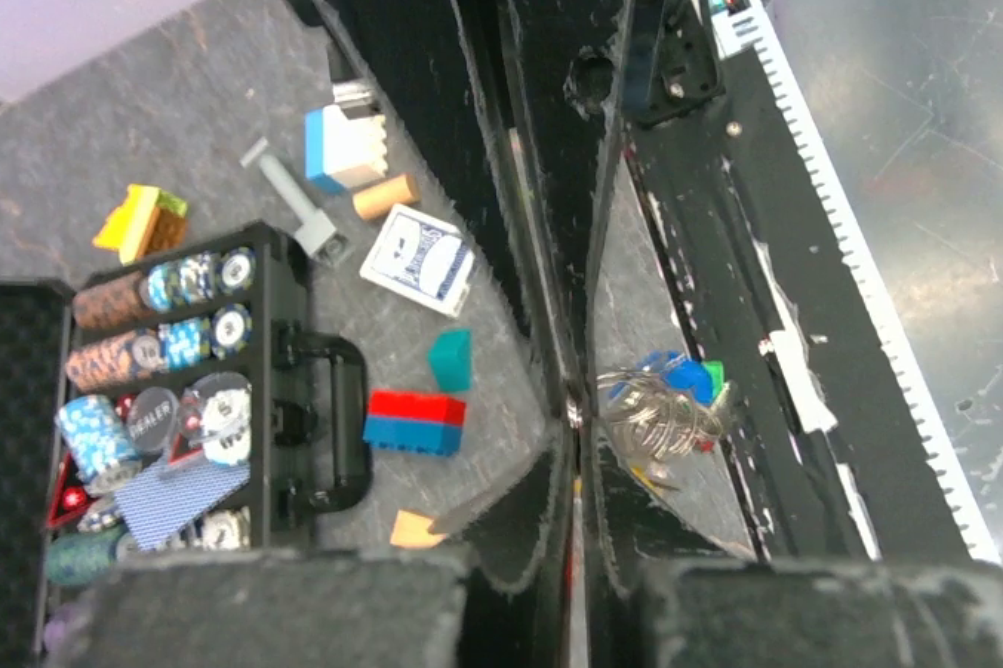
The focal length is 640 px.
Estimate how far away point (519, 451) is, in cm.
46.4
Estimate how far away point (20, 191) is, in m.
0.69
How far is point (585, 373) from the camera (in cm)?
13.8
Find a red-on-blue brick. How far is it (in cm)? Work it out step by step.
Position in the image: (394, 405)
Edge pixels: (369, 400), (464, 412)
Span in pixels = √((464 − 369)² + (412 − 400)²) = 96 px
Physical span ≈ 7.0 cm
Depth = focal length × physical span / span in pixels = 640 × 7.0 / 96 = 46.7 cm
